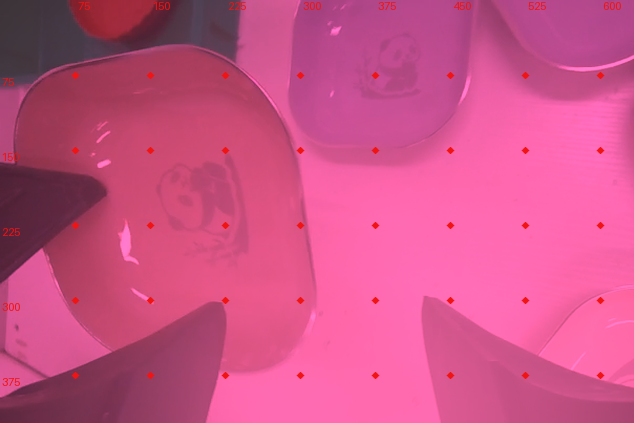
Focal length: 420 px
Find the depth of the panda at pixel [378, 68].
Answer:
0.332m
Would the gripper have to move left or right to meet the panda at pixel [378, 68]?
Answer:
Right
